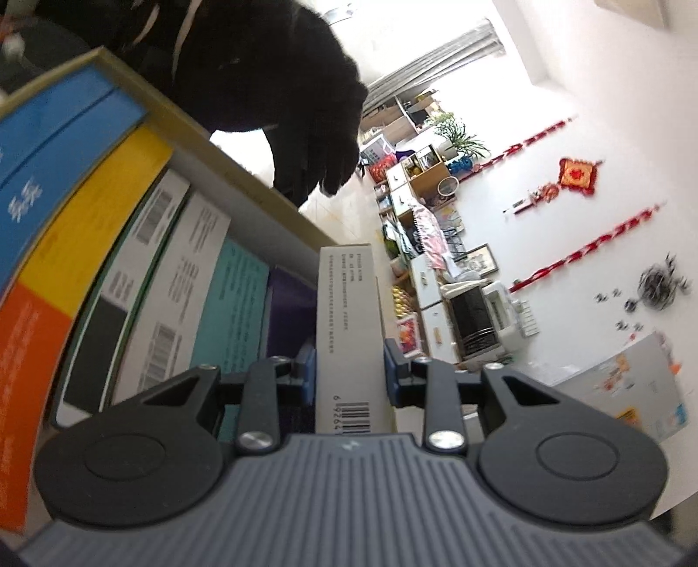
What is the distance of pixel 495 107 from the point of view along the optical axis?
3.13 meters

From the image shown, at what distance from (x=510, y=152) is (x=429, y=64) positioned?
75.33 inches

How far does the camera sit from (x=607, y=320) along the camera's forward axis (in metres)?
1.57

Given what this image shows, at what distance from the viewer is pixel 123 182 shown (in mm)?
109

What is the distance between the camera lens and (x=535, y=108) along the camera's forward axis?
2748 mm

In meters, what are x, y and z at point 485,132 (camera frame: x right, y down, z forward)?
(1.436, -1.486, 3.056)

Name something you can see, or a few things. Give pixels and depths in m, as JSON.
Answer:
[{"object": "slim white carton", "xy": [349, 332], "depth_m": 0.136}, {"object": "teal box", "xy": [236, 305], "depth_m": 0.165}, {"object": "purple box", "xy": [290, 314], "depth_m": 0.195}]

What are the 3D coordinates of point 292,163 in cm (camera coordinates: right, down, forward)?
(-14.6, -26.6, 76.1)

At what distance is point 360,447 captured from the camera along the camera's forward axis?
0.06 meters

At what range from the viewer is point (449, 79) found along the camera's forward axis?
3836mm

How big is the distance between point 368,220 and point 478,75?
2.81m

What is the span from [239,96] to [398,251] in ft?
7.44

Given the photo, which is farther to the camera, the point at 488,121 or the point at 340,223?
the point at 488,121

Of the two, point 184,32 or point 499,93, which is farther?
point 499,93

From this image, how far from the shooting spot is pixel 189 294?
13.9 centimetres

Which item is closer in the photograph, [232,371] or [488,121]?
[232,371]

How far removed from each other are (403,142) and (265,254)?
4.03 meters

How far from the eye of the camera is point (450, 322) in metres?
2.00
